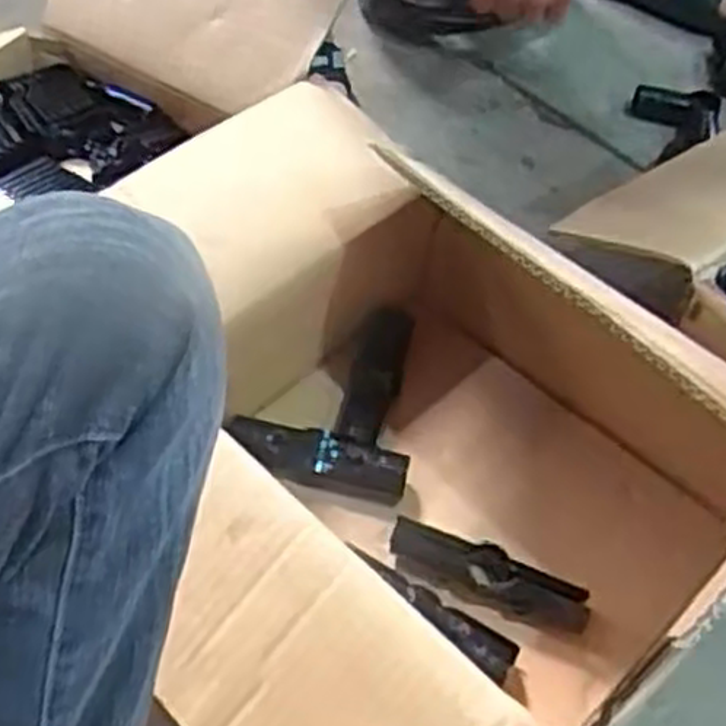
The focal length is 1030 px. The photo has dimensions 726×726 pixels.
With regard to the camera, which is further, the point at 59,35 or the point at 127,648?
the point at 59,35

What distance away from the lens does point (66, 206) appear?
37.9 cm

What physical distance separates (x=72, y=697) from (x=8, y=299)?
16.2cm

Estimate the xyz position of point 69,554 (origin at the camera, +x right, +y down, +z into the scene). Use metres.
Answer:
(-0.110, 0.072, 0.381)

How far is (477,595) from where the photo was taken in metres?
0.726

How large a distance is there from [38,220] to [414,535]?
42.9cm

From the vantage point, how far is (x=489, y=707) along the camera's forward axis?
554 millimetres

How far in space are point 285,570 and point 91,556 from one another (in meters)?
0.220

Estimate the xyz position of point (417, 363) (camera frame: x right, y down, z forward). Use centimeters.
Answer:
(4.1, -0.1, 83.5)

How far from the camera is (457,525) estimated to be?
0.742 meters

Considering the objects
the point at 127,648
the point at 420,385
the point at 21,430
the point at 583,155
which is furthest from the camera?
the point at 583,155

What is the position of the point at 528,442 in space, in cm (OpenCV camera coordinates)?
(12.4, 5.9, 82.9)

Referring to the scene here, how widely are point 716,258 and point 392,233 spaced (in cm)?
27.6

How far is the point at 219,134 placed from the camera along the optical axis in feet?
2.516

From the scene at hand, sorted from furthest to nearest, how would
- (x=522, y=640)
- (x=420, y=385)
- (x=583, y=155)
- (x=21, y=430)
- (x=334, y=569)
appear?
(x=583, y=155)
(x=420, y=385)
(x=522, y=640)
(x=334, y=569)
(x=21, y=430)

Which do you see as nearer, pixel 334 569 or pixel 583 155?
pixel 334 569

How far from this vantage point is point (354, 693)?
1.877 ft

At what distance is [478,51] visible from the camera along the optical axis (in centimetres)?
116.3

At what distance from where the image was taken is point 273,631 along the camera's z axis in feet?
1.936

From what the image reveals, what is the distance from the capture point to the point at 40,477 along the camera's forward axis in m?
0.361

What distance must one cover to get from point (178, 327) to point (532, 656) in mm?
430

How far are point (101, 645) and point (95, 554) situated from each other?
0.044 meters
